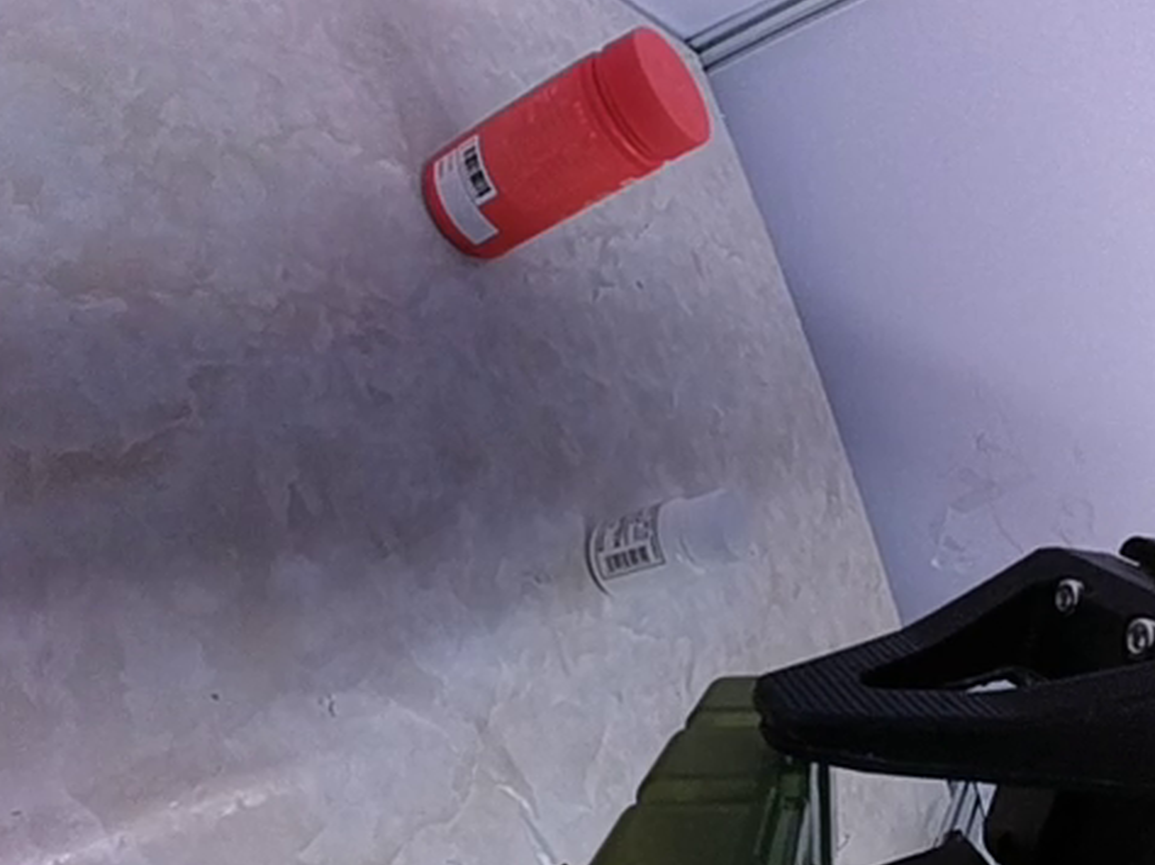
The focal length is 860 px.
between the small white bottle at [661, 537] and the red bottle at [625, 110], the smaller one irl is the small white bottle.
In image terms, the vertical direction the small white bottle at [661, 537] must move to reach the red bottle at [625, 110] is up.
